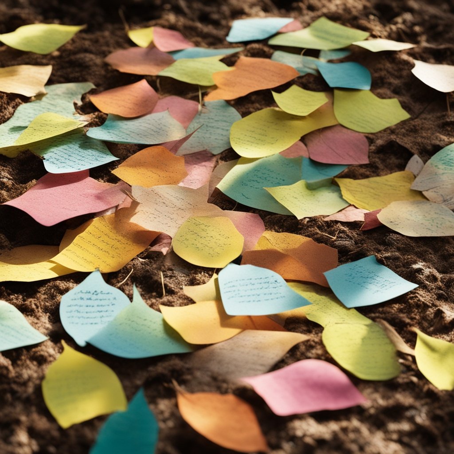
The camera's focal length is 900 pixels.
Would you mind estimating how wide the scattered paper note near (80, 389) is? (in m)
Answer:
0.057
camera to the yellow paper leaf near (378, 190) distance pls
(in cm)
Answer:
78.8
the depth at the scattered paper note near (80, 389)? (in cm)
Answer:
61.1
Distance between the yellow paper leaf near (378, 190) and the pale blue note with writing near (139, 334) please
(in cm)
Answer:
26.5
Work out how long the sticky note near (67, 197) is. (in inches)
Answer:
3.9
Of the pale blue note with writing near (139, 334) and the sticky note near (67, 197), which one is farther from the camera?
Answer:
sticky note
